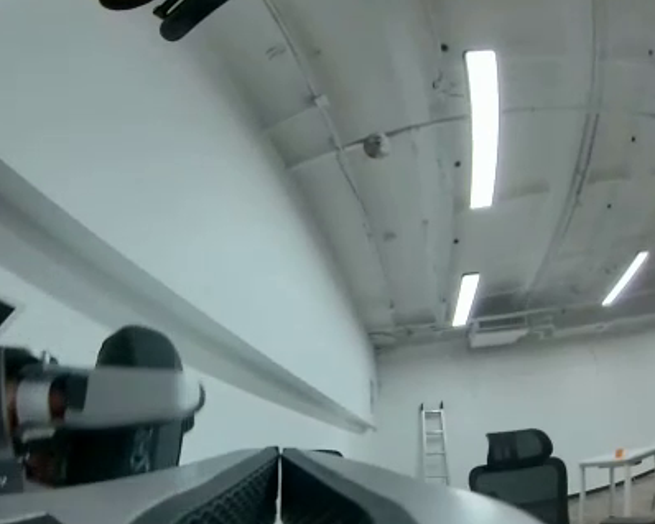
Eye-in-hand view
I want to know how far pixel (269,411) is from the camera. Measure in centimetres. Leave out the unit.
129

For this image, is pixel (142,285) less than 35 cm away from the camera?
no

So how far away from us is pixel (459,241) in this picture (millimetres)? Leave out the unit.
3365

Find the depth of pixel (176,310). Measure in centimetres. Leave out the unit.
80

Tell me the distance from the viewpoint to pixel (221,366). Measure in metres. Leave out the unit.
1.02

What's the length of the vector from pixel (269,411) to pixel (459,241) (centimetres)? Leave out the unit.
322

